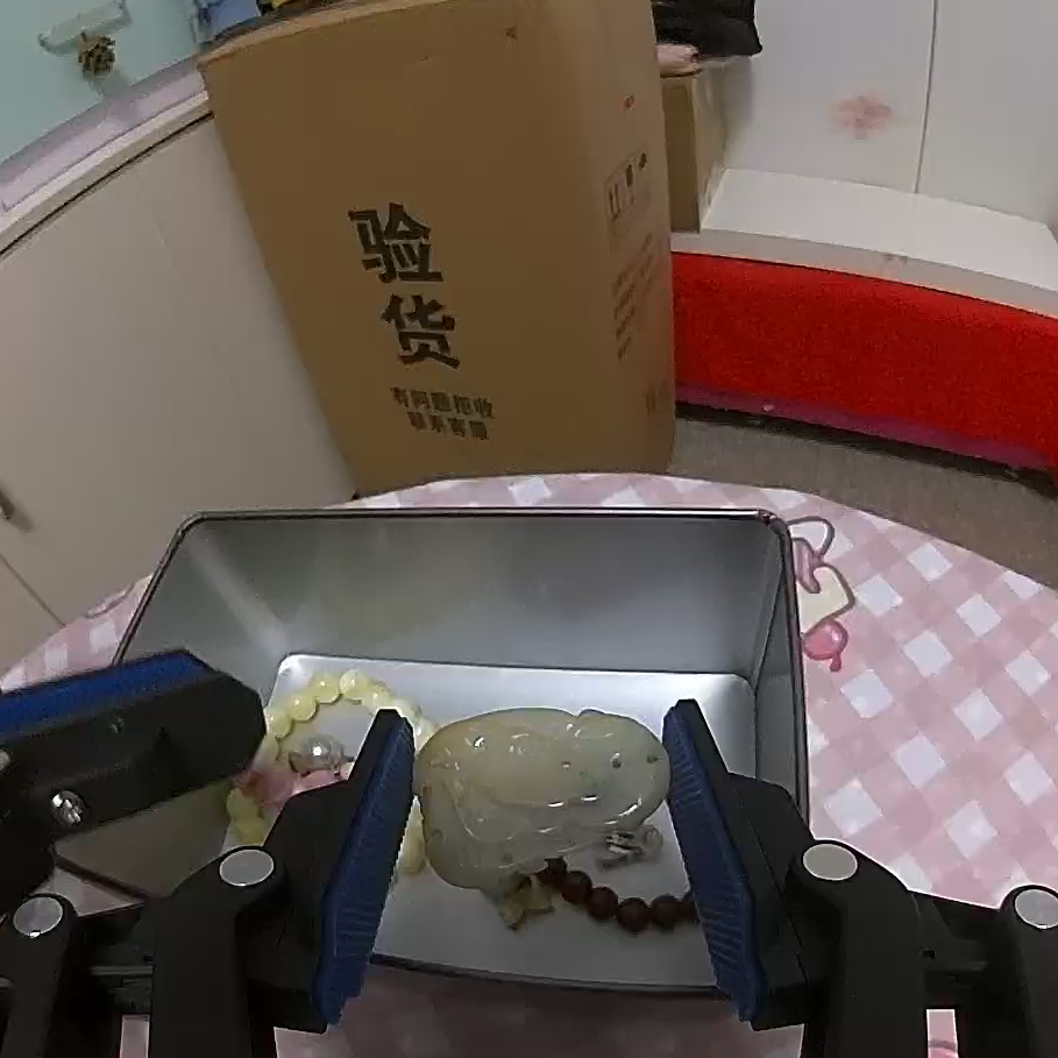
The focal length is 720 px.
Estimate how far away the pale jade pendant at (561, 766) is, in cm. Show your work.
True span ≈ 4.2 cm
Edge pixels: (425, 832), (644, 727)
Apparent span = √((644 − 425)² + (832 − 727)²) = 243 px
Depth = focal length × true span ÷ apparent span = 720 × 4.2 ÷ 243 = 12.4 cm
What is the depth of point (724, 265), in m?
1.016
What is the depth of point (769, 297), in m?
1.004
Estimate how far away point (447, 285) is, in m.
0.774
